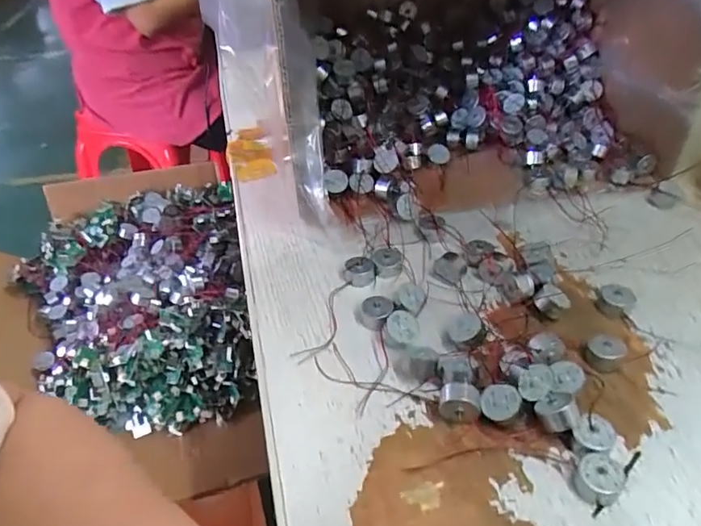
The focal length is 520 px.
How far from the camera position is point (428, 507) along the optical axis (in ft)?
0.91

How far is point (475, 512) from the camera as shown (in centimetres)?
27.4

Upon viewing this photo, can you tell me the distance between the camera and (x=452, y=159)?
1.814ft

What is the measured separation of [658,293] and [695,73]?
0.688 ft

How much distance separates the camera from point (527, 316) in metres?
0.38

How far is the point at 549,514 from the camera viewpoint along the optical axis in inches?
10.64

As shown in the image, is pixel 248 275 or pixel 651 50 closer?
pixel 248 275

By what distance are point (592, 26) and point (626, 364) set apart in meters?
0.43

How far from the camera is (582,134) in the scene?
0.56 metres

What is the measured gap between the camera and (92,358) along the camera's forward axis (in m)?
0.55

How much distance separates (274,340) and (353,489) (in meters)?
0.12

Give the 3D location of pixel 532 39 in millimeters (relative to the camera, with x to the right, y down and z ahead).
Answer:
(207, -255, 596)

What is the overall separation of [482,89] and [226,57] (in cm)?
43.8

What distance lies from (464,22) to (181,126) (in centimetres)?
86.3

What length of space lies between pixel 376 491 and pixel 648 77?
1.624 feet

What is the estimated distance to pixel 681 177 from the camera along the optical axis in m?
0.50

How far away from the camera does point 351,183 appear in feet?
1.63

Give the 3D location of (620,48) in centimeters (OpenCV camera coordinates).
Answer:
(29.6, -23.4, 56.9)

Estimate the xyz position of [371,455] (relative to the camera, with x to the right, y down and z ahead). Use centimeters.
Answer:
(1.2, 11.2, 30.2)

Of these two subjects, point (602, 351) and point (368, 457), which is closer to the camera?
point (368, 457)

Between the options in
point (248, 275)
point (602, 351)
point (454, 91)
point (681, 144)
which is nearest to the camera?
point (602, 351)

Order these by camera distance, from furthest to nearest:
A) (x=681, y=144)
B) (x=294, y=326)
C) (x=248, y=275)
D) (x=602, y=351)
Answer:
(x=681, y=144), (x=248, y=275), (x=294, y=326), (x=602, y=351)

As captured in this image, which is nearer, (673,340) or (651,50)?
(673,340)
